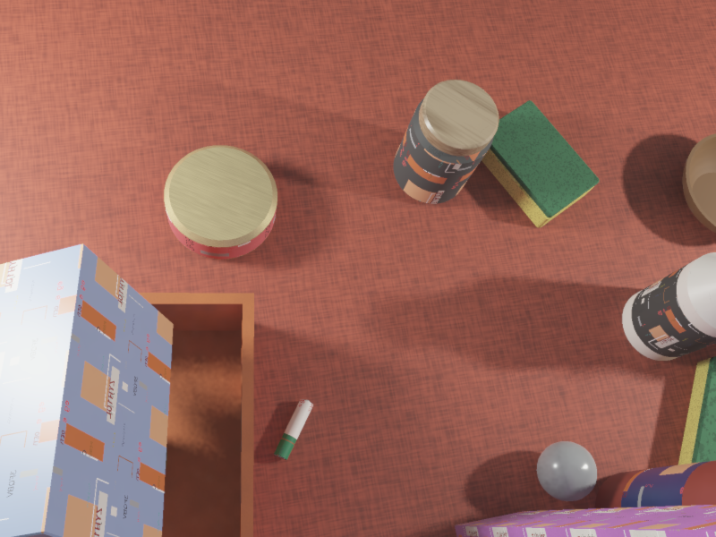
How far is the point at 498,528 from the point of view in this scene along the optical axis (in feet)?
1.459

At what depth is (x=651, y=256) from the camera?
24.91 inches

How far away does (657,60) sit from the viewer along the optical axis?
27.75 inches

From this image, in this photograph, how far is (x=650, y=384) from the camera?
593 mm

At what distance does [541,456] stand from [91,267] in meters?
0.344

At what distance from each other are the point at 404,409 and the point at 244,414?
14.3cm

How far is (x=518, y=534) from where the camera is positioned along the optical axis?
0.414 meters

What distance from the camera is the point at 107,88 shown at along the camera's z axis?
0.602 meters

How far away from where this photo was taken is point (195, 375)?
0.535m

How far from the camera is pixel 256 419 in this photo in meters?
0.534

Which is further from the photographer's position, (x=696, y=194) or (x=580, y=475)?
(x=696, y=194)

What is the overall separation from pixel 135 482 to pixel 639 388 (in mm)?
402

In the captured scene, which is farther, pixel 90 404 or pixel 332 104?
pixel 332 104

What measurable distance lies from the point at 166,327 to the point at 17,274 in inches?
3.93

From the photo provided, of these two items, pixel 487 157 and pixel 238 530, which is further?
pixel 487 157

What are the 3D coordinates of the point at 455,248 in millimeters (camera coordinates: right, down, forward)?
(81, -17, 605)

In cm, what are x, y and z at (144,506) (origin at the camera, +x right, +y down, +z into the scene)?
(-11.4, 12.7, 39.0)
